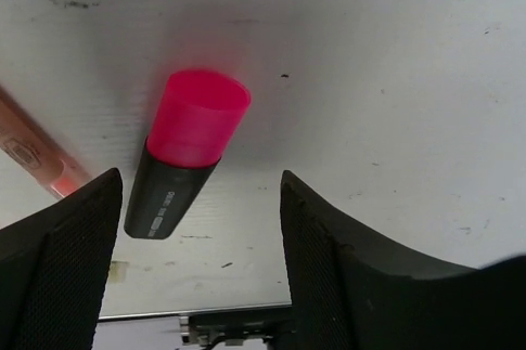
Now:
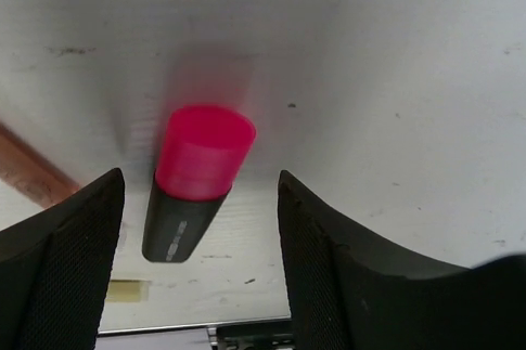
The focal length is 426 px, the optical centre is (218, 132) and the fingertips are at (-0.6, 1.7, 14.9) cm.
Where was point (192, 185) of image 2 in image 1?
[184, 151]
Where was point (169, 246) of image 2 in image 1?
[153, 219]
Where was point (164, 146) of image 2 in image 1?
[159, 111]
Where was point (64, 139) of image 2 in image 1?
[57, 99]
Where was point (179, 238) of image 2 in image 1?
[164, 211]
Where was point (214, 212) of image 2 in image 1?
[202, 183]
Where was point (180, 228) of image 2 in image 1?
[167, 199]
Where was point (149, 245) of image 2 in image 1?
[132, 218]
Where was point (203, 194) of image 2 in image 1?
[194, 161]
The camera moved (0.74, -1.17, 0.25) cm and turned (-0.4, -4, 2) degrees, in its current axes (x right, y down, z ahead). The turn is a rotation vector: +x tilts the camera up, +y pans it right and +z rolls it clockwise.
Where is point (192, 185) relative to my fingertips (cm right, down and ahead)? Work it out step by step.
Same point in image 1: (184, 151)
Lens distortion: small
Corrected for the turn = (184, 151) rotated by (0.4, 4, -2) degrees = (214, 149)
Parallax in y = 149 - 185 = -36 px
Pixels from centre = 149 - 132 = 17 px
Depth = (focal length × move down - pixels from centre × move ahead) / parallax = (426 × (-1.17) - 17 × 0.25) / (-36) = (-498.42 - 4.25) / (-36) = -502.67 / (-36) = 14.0 cm
Right of the camera = (x - centre x) × depth / focal length = (192 - 218) × 14.0 / 426 = -0.9 cm
Down from the camera = (y - centre y) × depth / focal length = (185 - 132) × 14.0 / 426 = 1.7 cm
Offset = (right, down, depth) - fingertips = (-0.9, 1.7, 14.0) - (-0.6, 1.7, 14.9) = (-0.3, 0.0, -0.9) cm
Between the fingers? yes
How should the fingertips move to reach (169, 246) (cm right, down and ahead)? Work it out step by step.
Same point in image 1: (153, 219)
Lens distortion: small
Corrected for the turn = (153, 219) rotated by (0.4, 4, -2) degrees = (186, 217)
Parallax in y = 217 - 246 = -29 px
Pixels from centre = 217 - 132 = 85 px
Depth = (focal length × move down - pixels from centre × move ahead) / parallax = (426 × (-1.17) - 85 × 0.25) / (-29) = (-498.42 - 21.25) / (-29) = -519.67 / (-29) = 17.9 cm
Right of the camera = (x - centre x) × depth / focal length = (169 - 218) × 17.9 / 426 = -2.1 cm
Down from the camera = (y - centre y) × depth / focal length = (246 - 132) × 17.9 / 426 = 4.8 cm
Offset = (right, down, depth) - fingertips = (-2.1, 4.8, 17.9) - (-0.6, 1.7, 14.9) = (-1.5, 3.1, 3.0) cm
Between the fingers? no
